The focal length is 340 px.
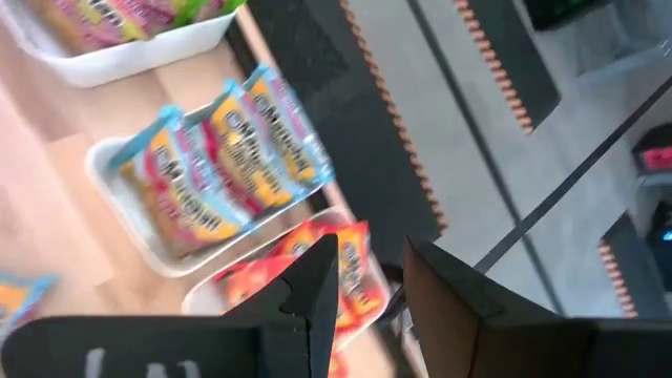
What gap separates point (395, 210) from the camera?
60.07 inches

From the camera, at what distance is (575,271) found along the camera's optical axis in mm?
2148

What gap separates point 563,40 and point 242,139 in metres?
2.815

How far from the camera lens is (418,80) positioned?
172.8 cm

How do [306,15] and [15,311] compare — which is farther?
[306,15]

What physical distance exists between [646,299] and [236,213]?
10.846 ft

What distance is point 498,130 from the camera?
195.0 centimetres

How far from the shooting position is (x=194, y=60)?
412 millimetres

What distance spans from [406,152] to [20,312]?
57.32 inches

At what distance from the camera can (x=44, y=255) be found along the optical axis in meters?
0.327

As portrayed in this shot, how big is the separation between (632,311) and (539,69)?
6.054ft

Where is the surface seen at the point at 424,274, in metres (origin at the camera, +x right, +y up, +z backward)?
(0.021, -0.020, -0.083)

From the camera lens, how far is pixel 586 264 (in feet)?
7.253

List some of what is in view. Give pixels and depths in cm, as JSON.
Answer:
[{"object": "white bins", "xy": [127, 211], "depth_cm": 32.3}]

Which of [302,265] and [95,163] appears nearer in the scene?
[302,265]

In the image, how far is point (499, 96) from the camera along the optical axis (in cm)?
199.0

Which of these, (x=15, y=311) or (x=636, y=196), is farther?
(x=636, y=196)

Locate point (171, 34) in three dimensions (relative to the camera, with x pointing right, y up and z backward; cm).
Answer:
(-16.5, 15.3, -32.8)
